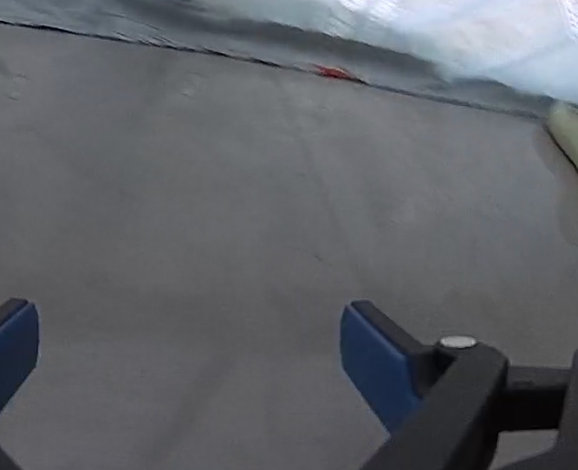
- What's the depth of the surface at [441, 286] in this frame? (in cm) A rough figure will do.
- Approximately 48 cm
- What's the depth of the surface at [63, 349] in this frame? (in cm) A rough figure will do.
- Approximately 32 cm
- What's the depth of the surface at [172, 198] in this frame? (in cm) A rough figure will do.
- Approximately 43 cm
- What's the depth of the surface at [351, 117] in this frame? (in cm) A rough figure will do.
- Approximately 60 cm
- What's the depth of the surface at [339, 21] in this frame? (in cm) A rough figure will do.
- Approximately 66 cm
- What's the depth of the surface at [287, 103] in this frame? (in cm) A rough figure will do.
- Approximately 57 cm
